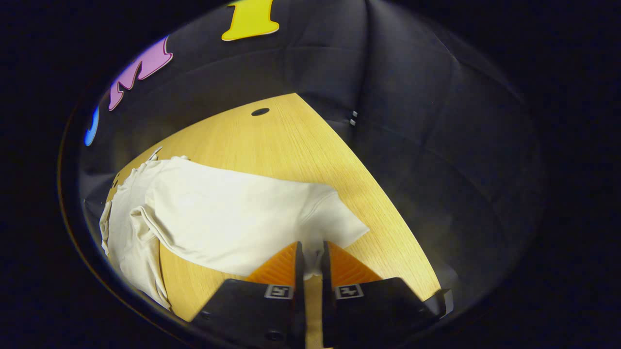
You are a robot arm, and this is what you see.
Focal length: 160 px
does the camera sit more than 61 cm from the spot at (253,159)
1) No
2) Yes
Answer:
1
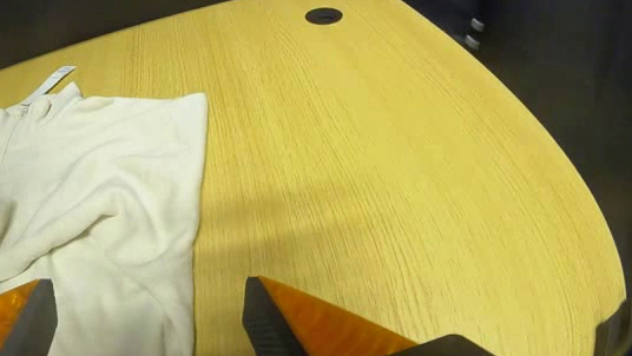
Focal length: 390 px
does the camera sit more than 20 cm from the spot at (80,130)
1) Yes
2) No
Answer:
1
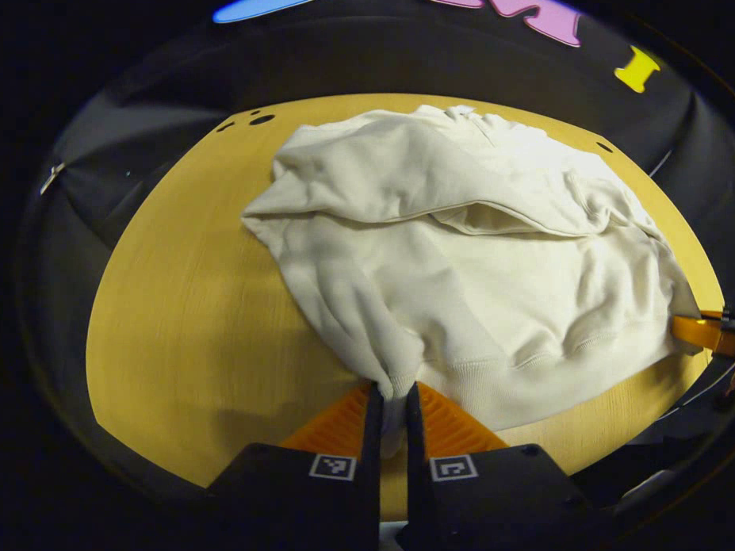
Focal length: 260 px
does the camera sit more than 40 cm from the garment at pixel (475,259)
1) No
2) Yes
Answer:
1
